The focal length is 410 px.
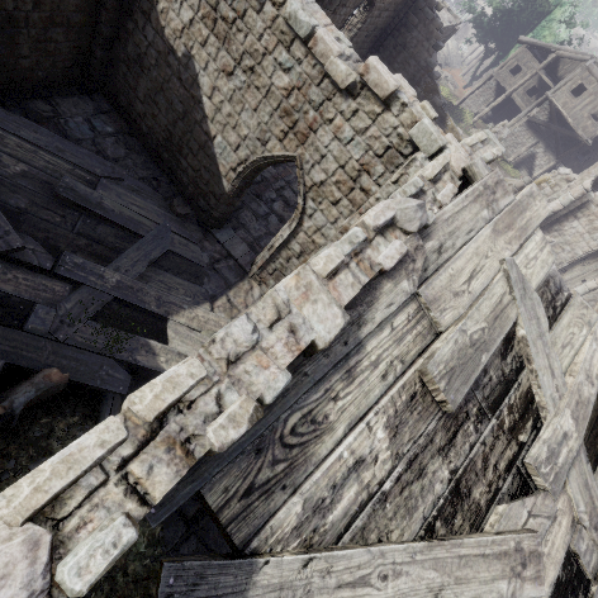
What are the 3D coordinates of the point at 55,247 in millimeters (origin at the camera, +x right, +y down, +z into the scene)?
(-5577, -1203, 9263)

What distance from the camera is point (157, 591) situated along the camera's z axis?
3348 mm

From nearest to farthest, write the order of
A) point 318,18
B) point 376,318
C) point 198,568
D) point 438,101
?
point 198,568 → point 376,318 → point 318,18 → point 438,101

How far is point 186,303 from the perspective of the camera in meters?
10.7

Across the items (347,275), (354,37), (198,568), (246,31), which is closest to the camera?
(198,568)

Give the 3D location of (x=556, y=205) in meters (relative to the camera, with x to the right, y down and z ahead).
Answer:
(15.12, -5.52, 23.35)

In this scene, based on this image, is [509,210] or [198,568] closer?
[198,568]

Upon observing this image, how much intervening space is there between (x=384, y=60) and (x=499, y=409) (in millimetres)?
26006

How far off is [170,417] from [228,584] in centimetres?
165

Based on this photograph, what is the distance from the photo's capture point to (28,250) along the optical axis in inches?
341

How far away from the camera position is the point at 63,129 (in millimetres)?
11137

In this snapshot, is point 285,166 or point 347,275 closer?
point 347,275

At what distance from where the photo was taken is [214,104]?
10.1 metres

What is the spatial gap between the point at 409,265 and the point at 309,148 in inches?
198

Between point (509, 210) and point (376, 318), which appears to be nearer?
point (376, 318)

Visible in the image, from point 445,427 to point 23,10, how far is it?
1237 centimetres

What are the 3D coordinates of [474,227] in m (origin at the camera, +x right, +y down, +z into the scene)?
(2.82, -1.17, 6.43)

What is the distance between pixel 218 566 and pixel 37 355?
6.42m

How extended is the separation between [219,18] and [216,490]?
31.6 feet

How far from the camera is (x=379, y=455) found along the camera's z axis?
4.61m

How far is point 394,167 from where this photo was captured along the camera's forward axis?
8192mm

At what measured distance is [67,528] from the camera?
2401mm

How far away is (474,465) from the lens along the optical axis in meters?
5.30
